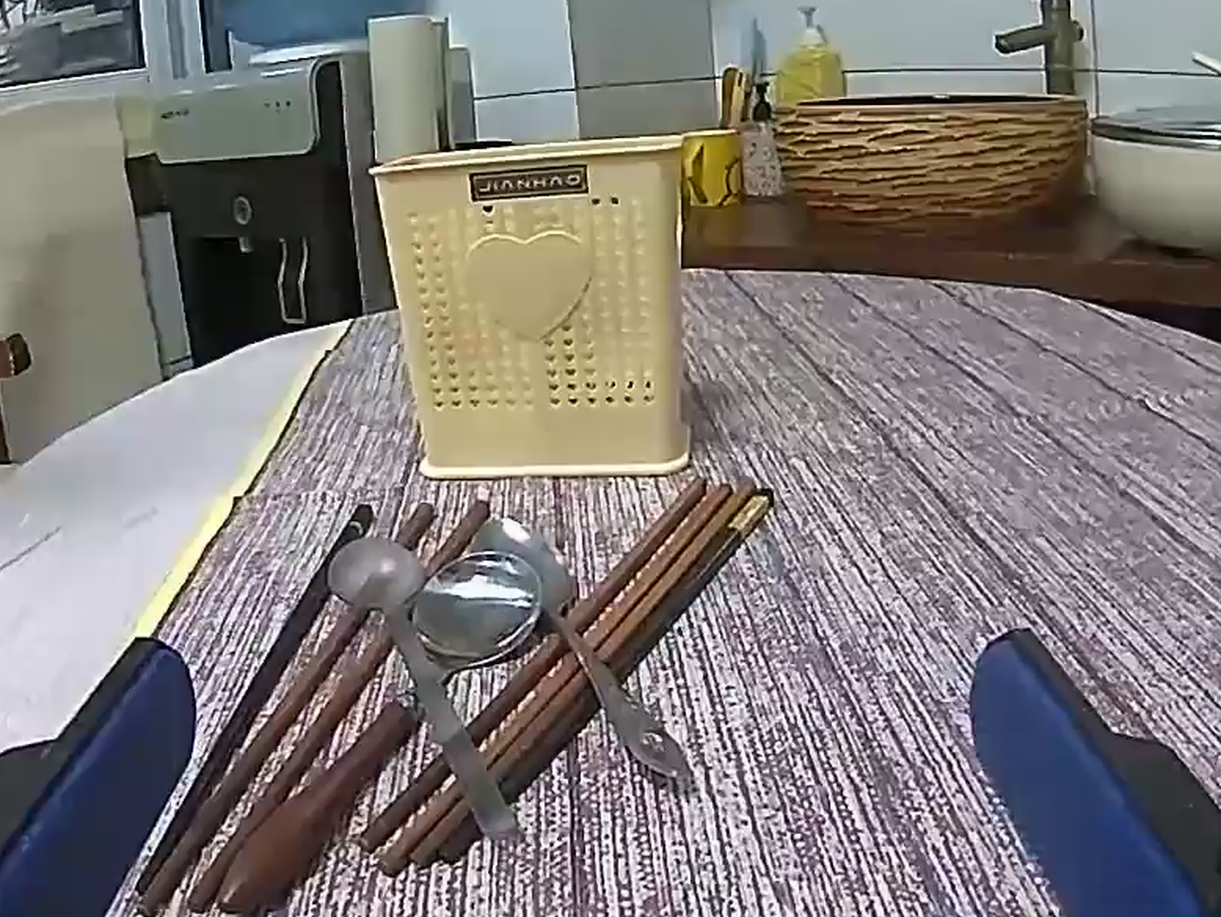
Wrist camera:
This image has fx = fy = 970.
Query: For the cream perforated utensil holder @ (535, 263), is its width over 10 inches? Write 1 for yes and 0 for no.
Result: 0
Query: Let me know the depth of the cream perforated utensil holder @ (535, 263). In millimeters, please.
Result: 434 millimeters
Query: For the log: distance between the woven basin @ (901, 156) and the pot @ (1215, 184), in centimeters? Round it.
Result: 33 centimeters
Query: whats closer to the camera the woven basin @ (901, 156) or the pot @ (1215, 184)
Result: the pot
